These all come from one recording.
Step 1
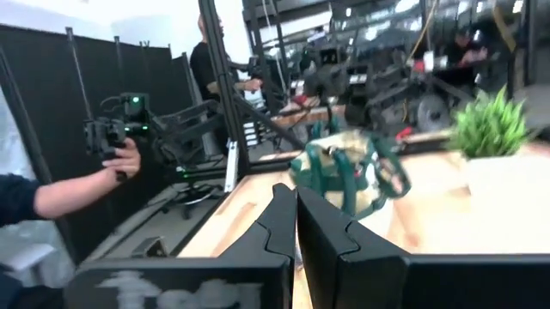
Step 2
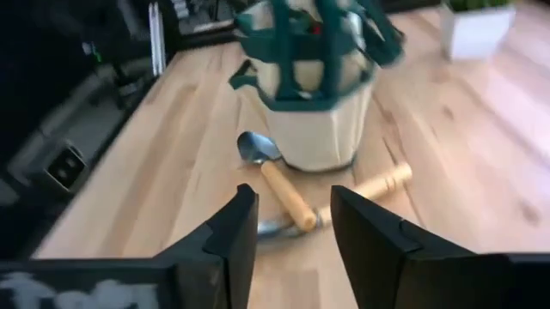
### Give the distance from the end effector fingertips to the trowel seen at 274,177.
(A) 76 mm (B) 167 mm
(B) 167 mm

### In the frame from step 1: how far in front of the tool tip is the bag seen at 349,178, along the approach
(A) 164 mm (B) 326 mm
(A) 164 mm

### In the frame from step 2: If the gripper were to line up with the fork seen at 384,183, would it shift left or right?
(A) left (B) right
(B) right

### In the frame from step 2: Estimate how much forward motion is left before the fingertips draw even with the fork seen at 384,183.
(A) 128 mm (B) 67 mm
(A) 128 mm

